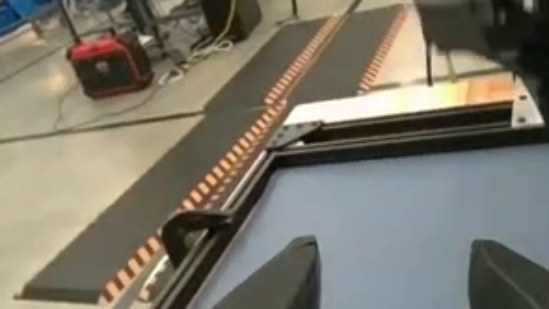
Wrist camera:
Of the spot at pixel <73, 296> and the spot at pixel <220, 49>, the shallower in depth is the spot at pixel <73, 296>.
As the crow flies, the spot at pixel <428, 94> to the spot at pixel <196, 23> is 4.1m.
The offset in depth of the spot at pixel <147, 0> relative to the spot at pixel <69, 263> is 2.1m.
The spot at pixel <196, 23> is farther from the camera than the spot at pixel <531, 226> by 4.2m.
The spot at pixel <428, 94> has a depth from the camera of 0.7m.
A straight line from the spot at pixel <220, 49> to the spot at pixel <531, 226> would be 3.9m long.
